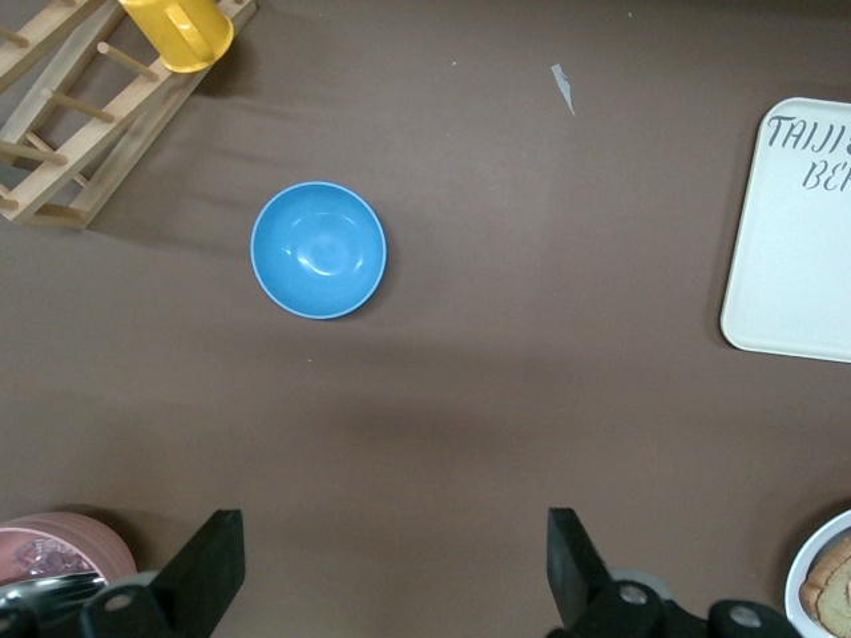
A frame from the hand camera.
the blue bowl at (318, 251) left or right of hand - Left.
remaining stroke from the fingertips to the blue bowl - 390 millimeters.
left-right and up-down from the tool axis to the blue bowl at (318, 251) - Left by 108 millimeters and up by 106 millimeters.
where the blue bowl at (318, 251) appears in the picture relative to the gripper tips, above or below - Above.
